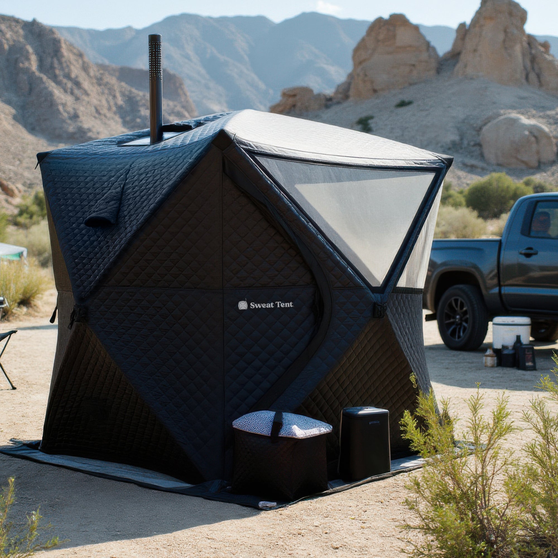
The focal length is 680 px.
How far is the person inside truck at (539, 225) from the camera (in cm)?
882.8
